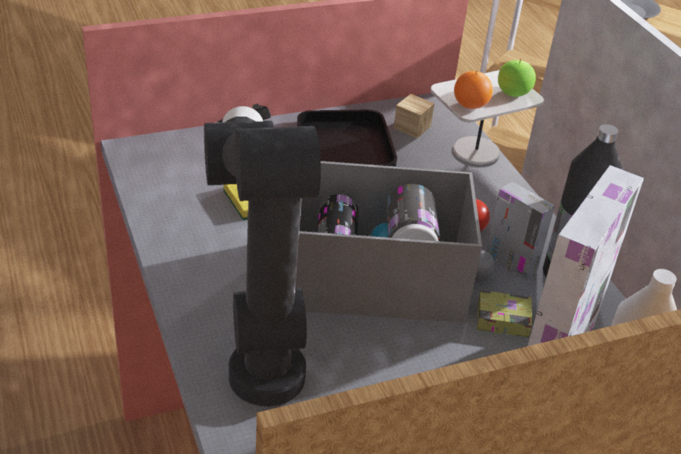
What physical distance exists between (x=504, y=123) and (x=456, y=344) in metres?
2.315

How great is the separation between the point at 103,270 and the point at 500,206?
64.28 inches

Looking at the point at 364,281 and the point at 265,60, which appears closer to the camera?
the point at 364,281

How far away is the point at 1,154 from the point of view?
339.5 cm

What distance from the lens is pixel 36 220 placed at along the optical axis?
123.28 inches

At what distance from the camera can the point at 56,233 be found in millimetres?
3087

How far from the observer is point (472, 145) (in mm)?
2044

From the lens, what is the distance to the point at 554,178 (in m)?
2.369

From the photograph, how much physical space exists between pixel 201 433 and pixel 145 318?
37.33 inches

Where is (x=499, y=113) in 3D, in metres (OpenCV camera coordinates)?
(0.312, -0.222, 1.896)

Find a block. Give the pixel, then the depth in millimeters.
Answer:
(413, 115), 2036 millimeters

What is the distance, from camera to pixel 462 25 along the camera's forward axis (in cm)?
212.5

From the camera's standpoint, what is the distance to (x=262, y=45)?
77.61 inches

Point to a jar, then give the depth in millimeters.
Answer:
[412, 213], 1587 millimeters

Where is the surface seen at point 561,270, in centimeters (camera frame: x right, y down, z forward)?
(31.2, 6.2, 136.7)

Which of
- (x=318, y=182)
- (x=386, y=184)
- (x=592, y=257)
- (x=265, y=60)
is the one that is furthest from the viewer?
(x=265, y=60)

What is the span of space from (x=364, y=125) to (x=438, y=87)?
204 millimetres

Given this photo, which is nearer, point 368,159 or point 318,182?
point 318,182

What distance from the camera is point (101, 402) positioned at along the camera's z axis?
2.572 meters
